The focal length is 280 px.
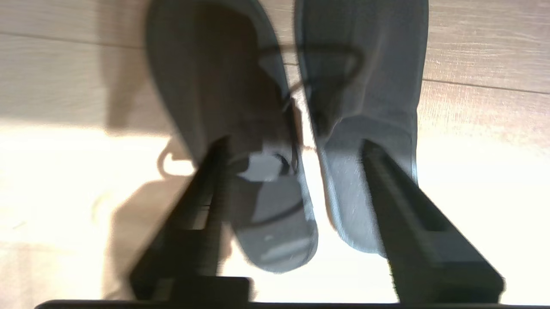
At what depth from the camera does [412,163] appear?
254mm

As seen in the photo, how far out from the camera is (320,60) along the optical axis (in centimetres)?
23.4

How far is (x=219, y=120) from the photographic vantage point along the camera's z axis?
0.236 meters

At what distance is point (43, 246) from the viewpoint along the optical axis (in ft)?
0.858

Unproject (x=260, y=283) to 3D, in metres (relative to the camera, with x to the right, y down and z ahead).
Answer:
(-0.016, 0.132, 0.280)

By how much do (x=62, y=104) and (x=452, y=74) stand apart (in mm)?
340

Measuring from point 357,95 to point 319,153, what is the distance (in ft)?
0.198

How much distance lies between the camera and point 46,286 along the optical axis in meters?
0.270

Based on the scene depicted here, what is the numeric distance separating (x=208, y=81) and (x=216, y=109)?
2.3cm

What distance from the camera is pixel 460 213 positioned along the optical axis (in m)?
0.274

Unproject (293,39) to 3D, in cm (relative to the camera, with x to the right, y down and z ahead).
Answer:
(1.4, -9.5, 23.0)

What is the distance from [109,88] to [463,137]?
320 millimetres

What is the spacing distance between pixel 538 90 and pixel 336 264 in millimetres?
248

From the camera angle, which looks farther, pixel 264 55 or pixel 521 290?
pixel 521 290

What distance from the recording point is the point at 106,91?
0.232 metres

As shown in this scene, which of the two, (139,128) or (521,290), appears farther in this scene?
(521,290)

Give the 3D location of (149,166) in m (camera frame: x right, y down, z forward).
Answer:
(-0.115, 0.011, 0.249)

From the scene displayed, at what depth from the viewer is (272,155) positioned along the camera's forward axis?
24.2cm

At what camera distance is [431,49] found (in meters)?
0.237

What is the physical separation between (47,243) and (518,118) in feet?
1.511

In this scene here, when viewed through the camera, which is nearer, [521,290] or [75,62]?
[75,62]
